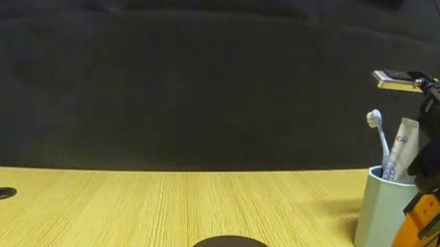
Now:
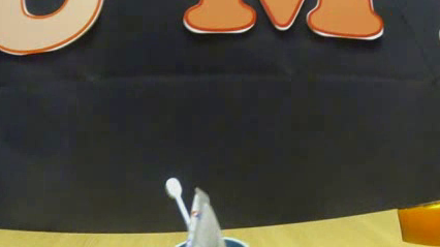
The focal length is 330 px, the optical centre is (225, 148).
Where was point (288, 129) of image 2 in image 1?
[307, 76]
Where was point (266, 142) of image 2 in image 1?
[285, 86]
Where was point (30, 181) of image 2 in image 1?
[38, 115]
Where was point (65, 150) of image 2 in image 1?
[78, 83]
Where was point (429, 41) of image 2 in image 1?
out of view
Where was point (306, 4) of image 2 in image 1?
out of view
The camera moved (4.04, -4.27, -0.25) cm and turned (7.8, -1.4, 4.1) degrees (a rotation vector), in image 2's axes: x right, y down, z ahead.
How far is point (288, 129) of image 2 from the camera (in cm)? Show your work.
Match in image 1: (307, 76)
Lens distortion: too large to triangulate
Estimated depth ≈ 59.9 cm
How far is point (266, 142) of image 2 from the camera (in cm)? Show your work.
Match in image 1: (285, 86)
Lens distortion: too large to triangulate
Estimated depth ≈ 60.1 cm
